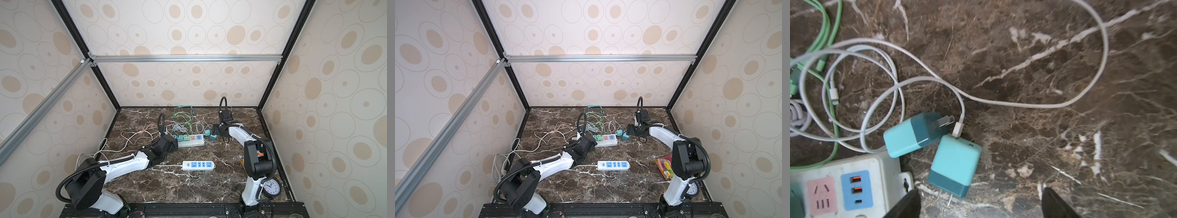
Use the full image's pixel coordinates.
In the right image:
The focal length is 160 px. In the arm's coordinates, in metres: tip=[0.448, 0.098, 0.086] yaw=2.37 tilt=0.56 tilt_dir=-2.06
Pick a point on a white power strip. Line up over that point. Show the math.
White power strip: at (882, 163)
Spot straight below the gripper: (991, 163)
Gap right in the picture ≈ -0.106 m
Gap up in the picture ≈ 0.004 m
Picture right, in the arm's axes = (cos(yaw), sin(yaw)) = (cos(2.37), sin(2.37)) = (-0.717, 0.697)
Picture up, in the arm's axes = (-sin(yaw), cos(yaw)) = (-0.697, -0.717)
Move = gap right × picture right + gap up × picture up = -0.106 × (-0.717, 0.697) + 0.004 × (-0.697, -0.717) = (0.073, -0.077) m
Target = tip + move = (0.448, 0.098) + (0.073, -0.077) = (0.521, 0.021) m
Distance to move = √(0.073² + (-0.077)²) = 0.106 m
Lined up before the move (within 0.02 m)? 0.106 ≥ 0.02, so no
